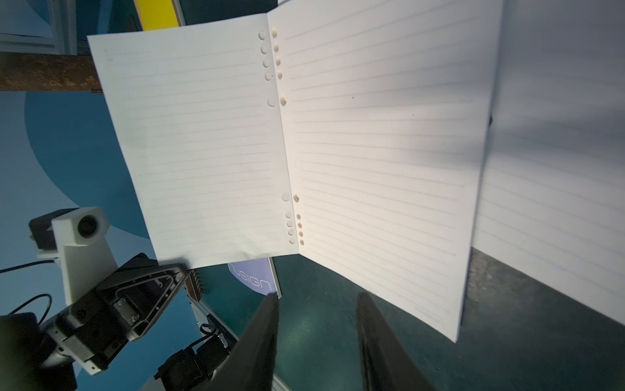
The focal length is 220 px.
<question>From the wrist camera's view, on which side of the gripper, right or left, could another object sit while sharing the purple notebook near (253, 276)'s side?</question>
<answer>Left</answer>
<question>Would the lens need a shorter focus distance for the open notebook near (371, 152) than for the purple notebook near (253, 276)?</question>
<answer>Yes</answer>
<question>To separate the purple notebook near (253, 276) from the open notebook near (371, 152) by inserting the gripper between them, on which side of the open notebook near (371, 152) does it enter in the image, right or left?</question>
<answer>Left</answer>
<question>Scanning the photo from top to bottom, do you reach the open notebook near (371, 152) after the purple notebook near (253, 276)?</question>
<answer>No</answer>
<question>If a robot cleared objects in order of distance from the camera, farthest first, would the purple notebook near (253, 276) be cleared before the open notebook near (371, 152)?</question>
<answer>Yes</answer>
